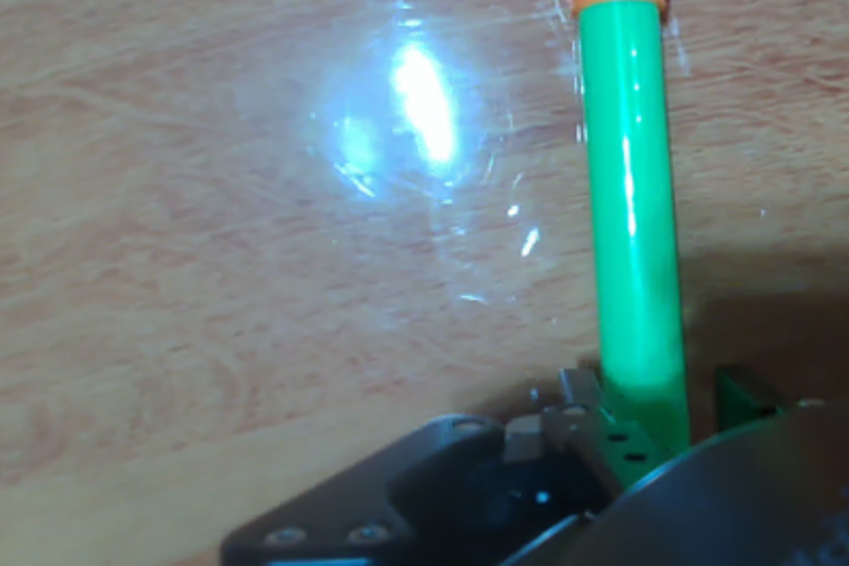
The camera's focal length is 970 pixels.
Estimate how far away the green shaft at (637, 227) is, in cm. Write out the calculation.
Real span ≈ 1.7 cm
Opposite edges: (594, 230), (673, 225)
Span in the image = √((673 − 594)² + (230 − 225)²) = 79 px
Distance from the camera = focal length × real span ÷ span in the image = 970 × 1.7 ÷ 79 = 20.9 cm
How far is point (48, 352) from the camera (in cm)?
25.3
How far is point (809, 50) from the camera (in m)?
0.246
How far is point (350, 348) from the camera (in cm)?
25.0
